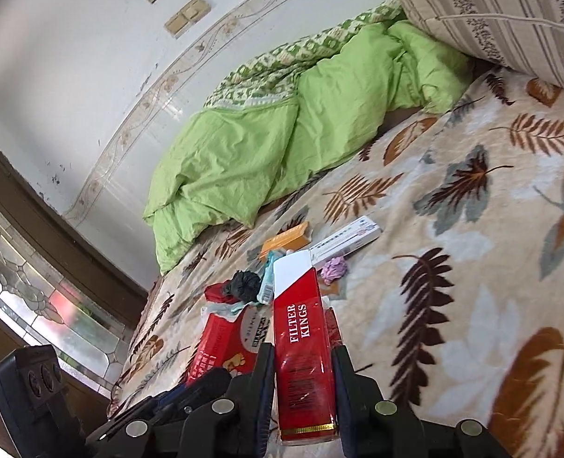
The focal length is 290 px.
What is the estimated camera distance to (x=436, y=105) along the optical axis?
500 mm

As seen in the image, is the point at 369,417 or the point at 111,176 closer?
the point at 369,417

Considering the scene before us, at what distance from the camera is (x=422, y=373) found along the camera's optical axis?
18.7 centimetres

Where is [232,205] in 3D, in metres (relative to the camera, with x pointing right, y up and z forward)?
(-0.125, 0.061, 0.713)

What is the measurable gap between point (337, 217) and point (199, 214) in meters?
0.416

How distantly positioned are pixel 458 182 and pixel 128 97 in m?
1.146

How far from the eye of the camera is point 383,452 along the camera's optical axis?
5.3 cm

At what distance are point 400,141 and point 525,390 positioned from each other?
51.6 centimetres

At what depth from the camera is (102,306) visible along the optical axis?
1062mm

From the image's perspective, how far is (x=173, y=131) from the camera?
1.014 metres

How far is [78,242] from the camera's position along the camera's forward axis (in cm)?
110.8

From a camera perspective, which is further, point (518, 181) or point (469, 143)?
point (469, 143)

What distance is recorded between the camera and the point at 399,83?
0.605 metres

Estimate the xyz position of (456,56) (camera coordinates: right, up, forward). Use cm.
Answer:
(38.8, 42.8, 49.1)

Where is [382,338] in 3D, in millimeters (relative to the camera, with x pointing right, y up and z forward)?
(95, -102, 244)

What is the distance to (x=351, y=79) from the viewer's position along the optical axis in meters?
0.603

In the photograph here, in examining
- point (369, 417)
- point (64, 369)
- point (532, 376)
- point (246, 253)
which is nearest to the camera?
point (369, 417)

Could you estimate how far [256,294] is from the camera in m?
0.426

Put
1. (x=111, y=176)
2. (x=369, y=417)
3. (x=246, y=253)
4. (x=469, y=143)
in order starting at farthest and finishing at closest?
1. (x=111, y=176)
2. (x=246, y=253)
3. (x=469, y=143)
4. (x=369, y=417)

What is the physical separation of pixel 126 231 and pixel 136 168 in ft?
1.091

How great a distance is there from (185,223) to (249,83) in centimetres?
45.6

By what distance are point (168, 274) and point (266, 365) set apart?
92.3 centimetres

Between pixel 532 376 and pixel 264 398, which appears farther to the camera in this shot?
pixel 532 376
